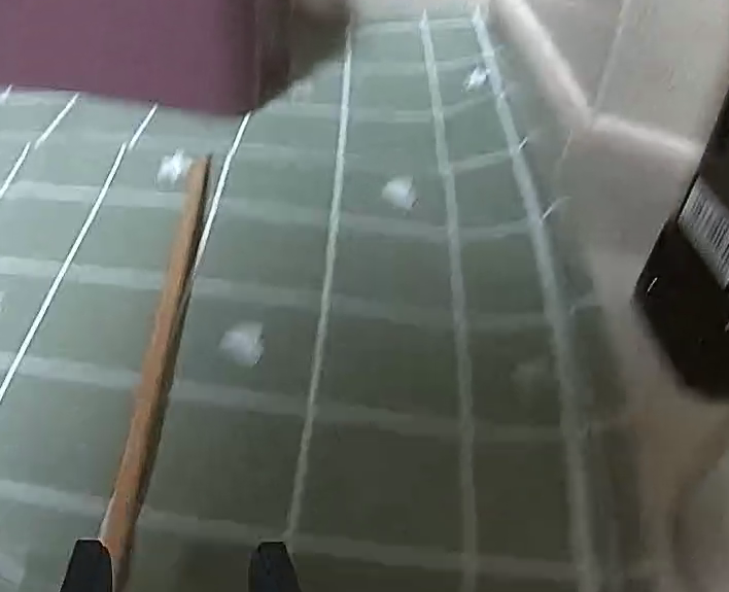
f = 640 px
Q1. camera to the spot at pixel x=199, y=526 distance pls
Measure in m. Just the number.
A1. 0.156

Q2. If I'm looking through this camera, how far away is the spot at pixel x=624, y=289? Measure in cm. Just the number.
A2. 26.1

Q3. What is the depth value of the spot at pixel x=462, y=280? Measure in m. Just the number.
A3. 0.241

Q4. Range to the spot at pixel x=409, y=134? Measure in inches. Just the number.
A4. 12.2

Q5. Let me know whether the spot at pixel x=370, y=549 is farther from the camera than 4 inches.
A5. yes

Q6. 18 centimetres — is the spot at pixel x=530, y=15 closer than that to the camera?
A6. no

